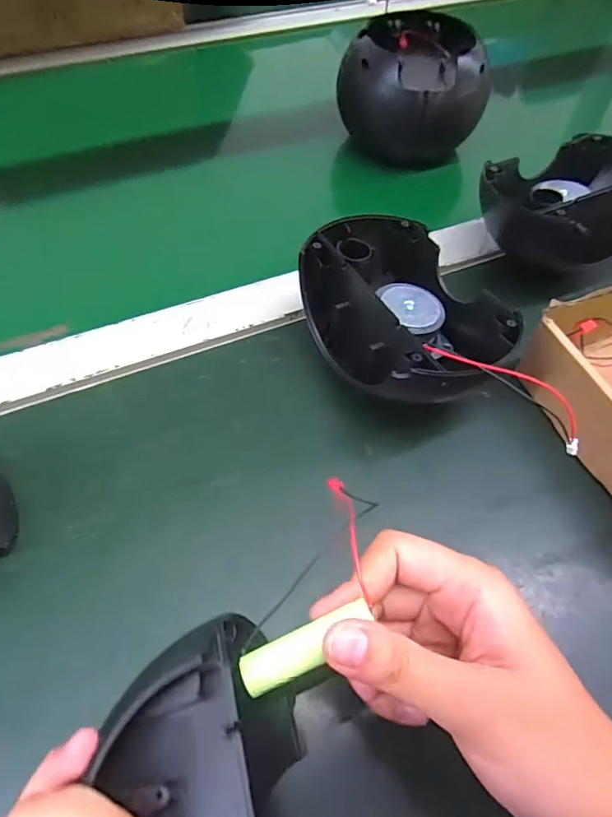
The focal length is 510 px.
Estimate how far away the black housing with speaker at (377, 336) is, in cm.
32.1
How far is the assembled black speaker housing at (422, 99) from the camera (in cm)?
46.4
